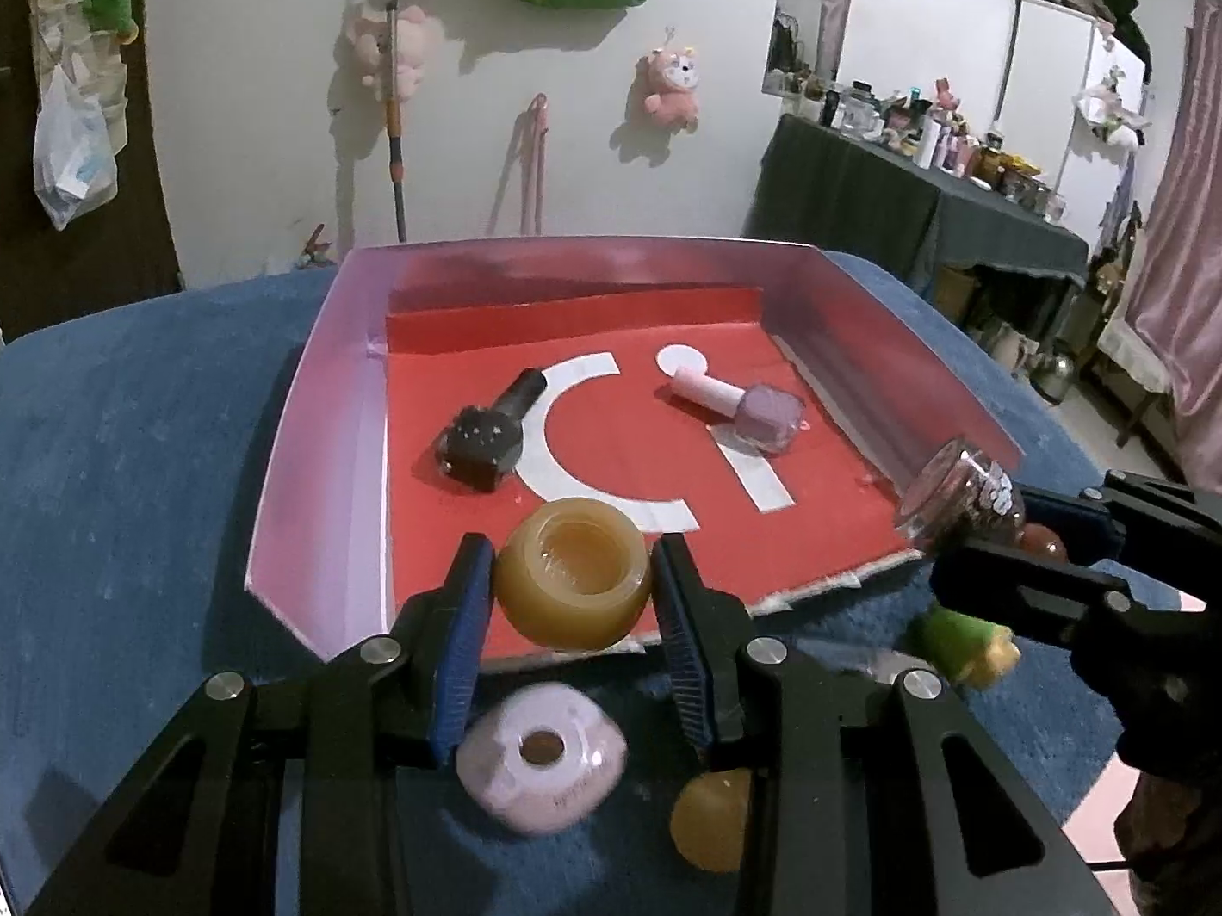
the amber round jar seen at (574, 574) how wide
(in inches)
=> Approx. 1.3 in.
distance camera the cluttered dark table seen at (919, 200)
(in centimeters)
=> Approx. 98.1 cm.
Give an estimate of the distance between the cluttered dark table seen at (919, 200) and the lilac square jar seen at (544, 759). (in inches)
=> Approx. 52.6 in.
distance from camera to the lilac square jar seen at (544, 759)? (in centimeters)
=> Approx. 13.5 cm.
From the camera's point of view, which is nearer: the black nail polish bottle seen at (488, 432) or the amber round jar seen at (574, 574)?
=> The amber round jar.
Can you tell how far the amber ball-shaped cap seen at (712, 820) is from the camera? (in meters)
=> Approx. 0.119 m.
